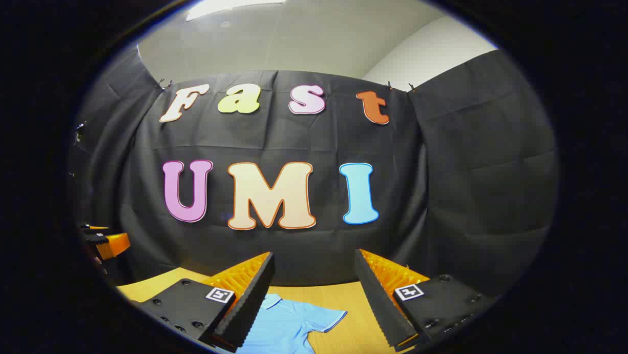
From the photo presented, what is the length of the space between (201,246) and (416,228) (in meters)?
1.08

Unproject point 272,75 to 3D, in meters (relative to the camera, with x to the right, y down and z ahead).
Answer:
(-0.271, -0.752, 0.854)

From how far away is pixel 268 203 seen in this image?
0.62 meters

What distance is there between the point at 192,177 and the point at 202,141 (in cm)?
21.9

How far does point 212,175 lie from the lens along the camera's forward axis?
601 mm

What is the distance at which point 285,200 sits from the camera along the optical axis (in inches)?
25.08

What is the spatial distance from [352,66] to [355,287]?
3240mm

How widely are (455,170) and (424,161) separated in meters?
0.24

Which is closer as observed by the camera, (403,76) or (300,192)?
(300,192)

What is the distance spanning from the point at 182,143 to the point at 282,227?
0.70m

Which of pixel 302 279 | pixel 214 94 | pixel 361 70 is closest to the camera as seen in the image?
pixel 302 279

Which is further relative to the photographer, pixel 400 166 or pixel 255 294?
pixel 400 166

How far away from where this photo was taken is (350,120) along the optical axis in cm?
84.6

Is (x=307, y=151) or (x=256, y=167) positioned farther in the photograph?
(x=307, y=151)

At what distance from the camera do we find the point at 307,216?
64.2cm

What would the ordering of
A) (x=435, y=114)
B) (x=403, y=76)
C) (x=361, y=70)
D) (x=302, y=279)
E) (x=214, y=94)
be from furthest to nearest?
(x=361, y=70) > (x=403, y=76) > (x=435, y=114) > (x=214, y=94) > (x=302, y=279)

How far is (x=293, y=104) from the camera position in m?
0.80

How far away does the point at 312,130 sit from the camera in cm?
77.9

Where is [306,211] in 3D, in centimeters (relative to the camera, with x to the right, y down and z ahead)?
(-3.0, 15.8, 64.5)

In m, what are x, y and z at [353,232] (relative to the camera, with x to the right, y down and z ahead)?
(0.168, 0.268, 0.653)

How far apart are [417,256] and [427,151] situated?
741 millimetres

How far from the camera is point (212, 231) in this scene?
1.808 ft

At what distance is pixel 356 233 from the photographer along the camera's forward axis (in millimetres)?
654
